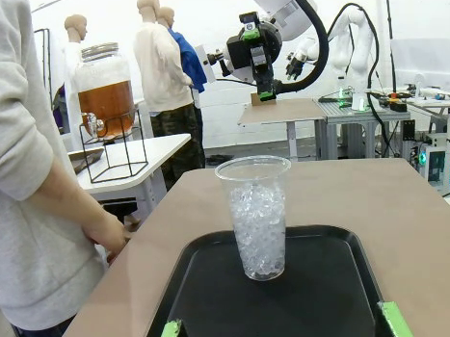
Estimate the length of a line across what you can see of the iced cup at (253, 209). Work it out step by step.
Actual size: about 16.2 cm
Edges: (253, 156), (253, 278)
Size in the image = 278 - 156 = 122 px
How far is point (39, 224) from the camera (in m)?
0.471
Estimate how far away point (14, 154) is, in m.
0.350
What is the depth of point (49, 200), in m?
0.446
